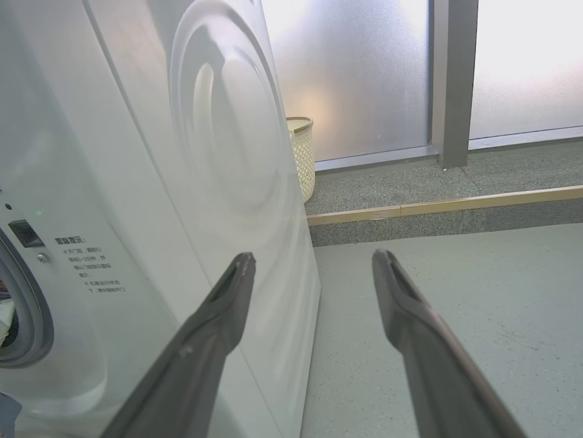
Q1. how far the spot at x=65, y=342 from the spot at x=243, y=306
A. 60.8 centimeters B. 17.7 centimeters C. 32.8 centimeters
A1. C

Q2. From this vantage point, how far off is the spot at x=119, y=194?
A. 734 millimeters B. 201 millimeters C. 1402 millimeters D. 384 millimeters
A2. B

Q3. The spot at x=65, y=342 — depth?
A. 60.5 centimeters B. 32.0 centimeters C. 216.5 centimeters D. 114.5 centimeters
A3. B

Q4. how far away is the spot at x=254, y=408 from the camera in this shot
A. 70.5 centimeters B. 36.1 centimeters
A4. B

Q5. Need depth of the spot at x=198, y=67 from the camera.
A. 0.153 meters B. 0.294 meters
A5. B

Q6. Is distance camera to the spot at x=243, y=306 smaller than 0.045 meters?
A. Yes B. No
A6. B

